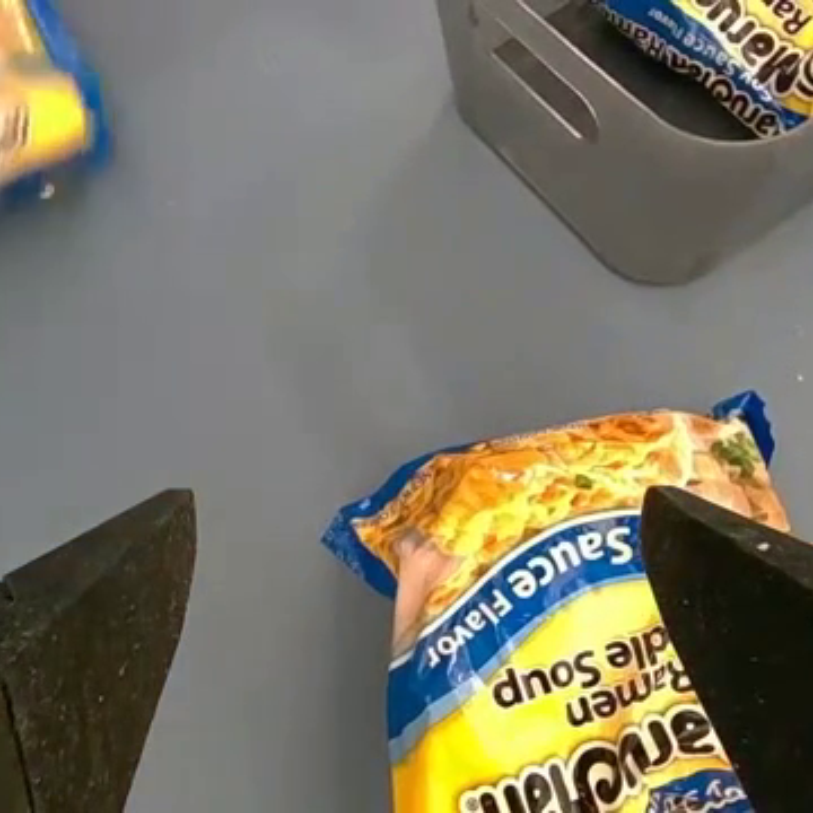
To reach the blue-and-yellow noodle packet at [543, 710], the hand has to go right.
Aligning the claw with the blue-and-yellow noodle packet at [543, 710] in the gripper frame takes 3 centimetres right and 7 centimetres down.
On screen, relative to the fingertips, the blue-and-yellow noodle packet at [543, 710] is lower.
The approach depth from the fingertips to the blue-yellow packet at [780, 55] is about 17 centimetres.
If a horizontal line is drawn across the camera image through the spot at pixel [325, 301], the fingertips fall below it.
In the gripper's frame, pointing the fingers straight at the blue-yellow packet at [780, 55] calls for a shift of 12 centimetres right and 8 centimetres up.
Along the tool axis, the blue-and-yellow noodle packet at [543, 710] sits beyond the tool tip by 4 centimetres.
